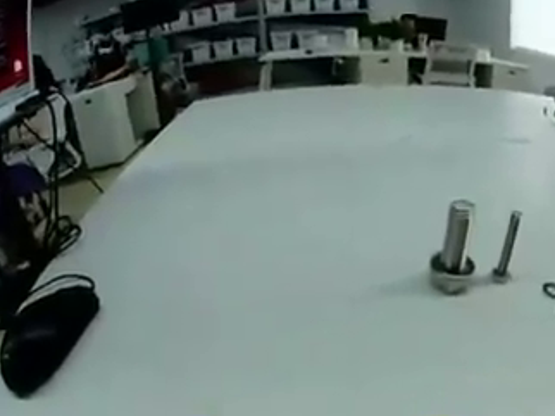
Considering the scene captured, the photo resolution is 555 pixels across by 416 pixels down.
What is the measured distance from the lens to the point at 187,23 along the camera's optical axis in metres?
4.219

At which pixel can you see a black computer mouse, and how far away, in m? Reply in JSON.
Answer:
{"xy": [49, 332], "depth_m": 0.232}

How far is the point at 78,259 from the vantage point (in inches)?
14.64

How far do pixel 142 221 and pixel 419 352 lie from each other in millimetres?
349

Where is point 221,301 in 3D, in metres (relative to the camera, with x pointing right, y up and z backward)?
(-0.045, -0.072, -0.279)

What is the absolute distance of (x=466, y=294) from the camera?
0.246 meters

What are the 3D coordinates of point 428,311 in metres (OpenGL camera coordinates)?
(0.107, -0.072, -0.236)

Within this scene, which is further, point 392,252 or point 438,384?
point 392,252

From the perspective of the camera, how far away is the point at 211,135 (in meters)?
0.744

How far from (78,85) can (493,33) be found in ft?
15.648

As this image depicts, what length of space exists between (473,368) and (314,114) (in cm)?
67.9

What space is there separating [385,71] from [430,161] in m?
2.710

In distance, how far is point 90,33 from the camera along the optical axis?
3875 mm

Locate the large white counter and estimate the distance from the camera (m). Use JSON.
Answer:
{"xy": [290, 297], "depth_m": 0.271}

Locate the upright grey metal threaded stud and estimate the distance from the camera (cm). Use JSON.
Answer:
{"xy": [455, 244], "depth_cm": 23.7}

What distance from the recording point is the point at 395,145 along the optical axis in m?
0.555

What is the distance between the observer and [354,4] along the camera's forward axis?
161.73 inches

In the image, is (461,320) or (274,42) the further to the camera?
(274,42)

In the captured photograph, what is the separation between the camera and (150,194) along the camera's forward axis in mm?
502

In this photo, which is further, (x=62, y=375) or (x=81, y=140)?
(x=81, y=140)
